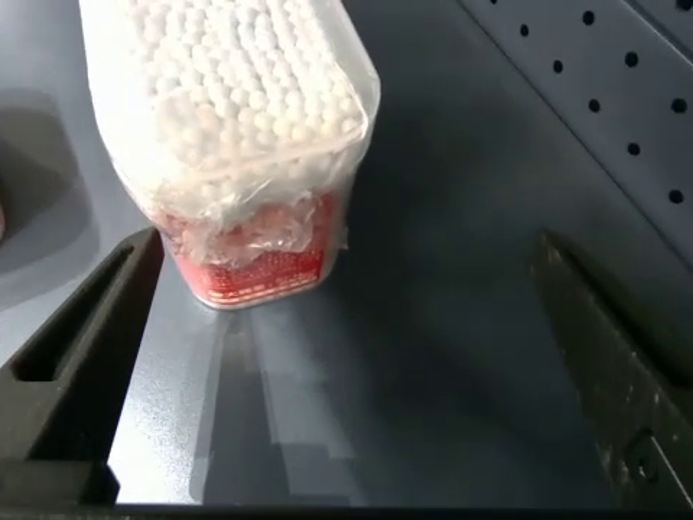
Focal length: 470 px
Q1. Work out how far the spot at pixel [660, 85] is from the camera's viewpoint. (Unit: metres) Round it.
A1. Approximately 0.18 m.

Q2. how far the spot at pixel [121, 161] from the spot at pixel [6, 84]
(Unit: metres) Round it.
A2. That's roughly 0.15 m.

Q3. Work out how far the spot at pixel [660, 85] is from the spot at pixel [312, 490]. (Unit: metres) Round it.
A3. Looks like 0.19 m.

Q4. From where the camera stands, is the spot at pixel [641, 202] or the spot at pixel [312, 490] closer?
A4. I'd say the spot at pixel [312, 490].

